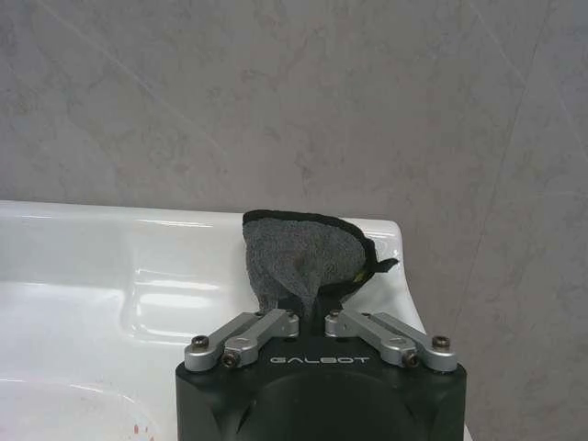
Input: Please estimate how far the surface at x=127, y=222 lies from the surface at x=182, y=17.
Output: About 0.164 meters.
Input: distance camera the surface at x=170, y=370
Output: The surface at x=170, y=370 sits about 0.256 meters away.
Input: Tell me which of the surface at x=220, y=282 and the surface at x=182, y=17 sits nearer to the lens.
Output: The closer one is the surface at x=182, y=17.
Input: Range to the surface at x=157, y=225?
Output: Somewhere near 0.299 meters.
Input: What's the depth to the surface at x=127, y=222?
Output: Approximately 0.299 meters.
Input: Work out how far the surface at x=563, y=99 is from the camera's viewpoint.
Output: Its depth is about 0.273 meters.
Input: What is the Euclidean distance between the surface at x=220, y=282 and the surface at x=157, y=225?
Output: That's roughly 0.071 meters.
